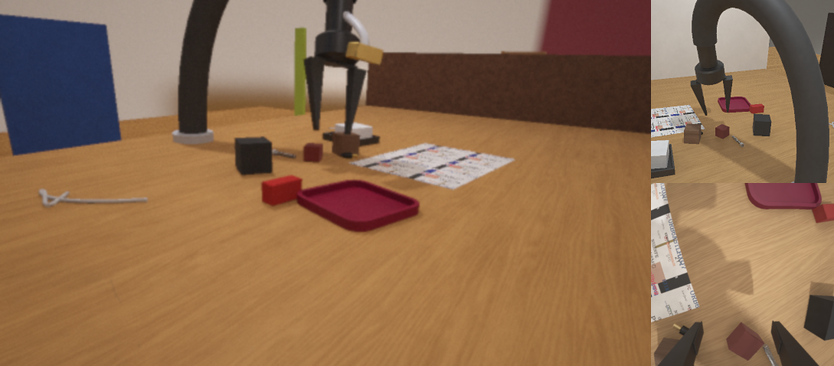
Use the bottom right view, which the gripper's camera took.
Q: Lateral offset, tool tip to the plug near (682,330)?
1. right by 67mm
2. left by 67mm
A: 2
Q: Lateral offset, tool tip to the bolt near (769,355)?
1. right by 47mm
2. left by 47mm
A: 1
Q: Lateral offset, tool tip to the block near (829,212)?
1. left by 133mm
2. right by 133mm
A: 2
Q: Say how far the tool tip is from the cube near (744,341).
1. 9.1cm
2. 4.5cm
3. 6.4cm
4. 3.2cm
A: 2
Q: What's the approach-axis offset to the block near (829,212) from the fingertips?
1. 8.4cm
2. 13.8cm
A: 1
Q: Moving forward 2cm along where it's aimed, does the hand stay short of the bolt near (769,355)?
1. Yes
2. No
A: 1
